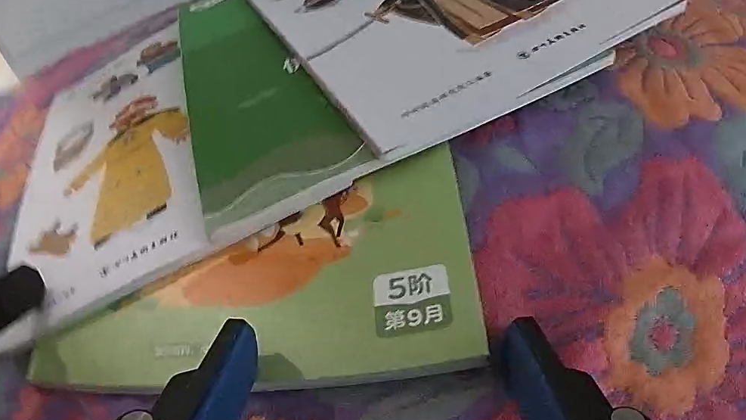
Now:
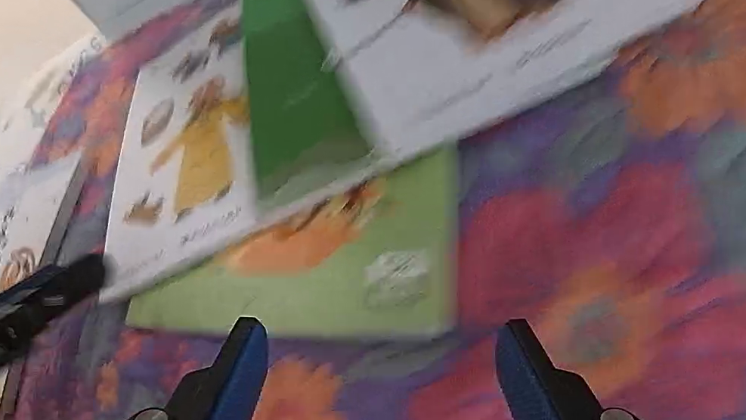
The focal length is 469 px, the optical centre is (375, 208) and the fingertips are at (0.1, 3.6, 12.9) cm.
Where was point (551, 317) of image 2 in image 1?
[610, 324]
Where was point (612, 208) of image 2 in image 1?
[644, 202]
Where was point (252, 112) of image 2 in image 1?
[193, 124]
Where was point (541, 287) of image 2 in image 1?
[587, 293]
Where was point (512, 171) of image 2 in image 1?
[522, 174]
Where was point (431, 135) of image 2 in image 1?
[423, 135]
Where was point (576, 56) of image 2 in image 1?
[575, 54]
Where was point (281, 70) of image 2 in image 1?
[229, 78]
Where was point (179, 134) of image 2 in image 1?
[99, 154]
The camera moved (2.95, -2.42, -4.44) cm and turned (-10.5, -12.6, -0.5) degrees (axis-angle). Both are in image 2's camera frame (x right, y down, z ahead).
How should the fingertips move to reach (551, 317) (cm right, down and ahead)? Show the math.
Same point in image 1: (610, 324)
Lens distortion: significant, but it mostly cancels in the depth
Without the rotation = (610, 324) rotated by (10.5, 12.6, 0.5) degrees = (746, 249)
Shift in x = 746 - 551 = 195 px
Pixels from centre = 746 - 375 = 371 px
Depth = (focal length × move right - pixels from centre × move ahead) / shift = (469 × 2.95 - 371 × (-4.44)) / 195 = (1383.55 - (-1647.24)) / 195 = 3030.79 / 195 = 15.5 cm
Right of the camera ≈ 6.2 cm
Down from the camera ≈ 3.9 cm
Offset = (right, down, depth) - fingertips = (6.2, 3.9, 15.5) - (0.1, 3.6, 12.9) = (6.1, 0.3, 2.6) cm
If I closed now, would that point be between the fingertips? no
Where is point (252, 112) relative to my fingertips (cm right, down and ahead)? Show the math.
Same point in image 1: (193, 124)
Lens distortion: small
Without the rotation = (193, 124) rotated by (10.5, 12.6, 0.5) degrees = (299, 38)
Shift in y = 38 - 112 = -74 px
Pixels from centre = 38 - 208 = -170 px
Depth = (focal length × move down - pixels from centre × move ahead) / shift = (469 × (-2.42) - (-170) × (-4.44)) / (-74) = (-1134.98 - 754.8) / (-74) = -1889.78 / (-74) = 25.5 cm
Right of the camera ≈ -6.9 cm
Down from the camera ≈ -5.4 cm
Offset = (right, down, depth) - fingertips = (-6.9, -5.4, 25.5) - (0.1, 3.6, 12.9) = (-7.0, -9.0, 12.6) cm
If I closed now, would that point be between the fingertips? no
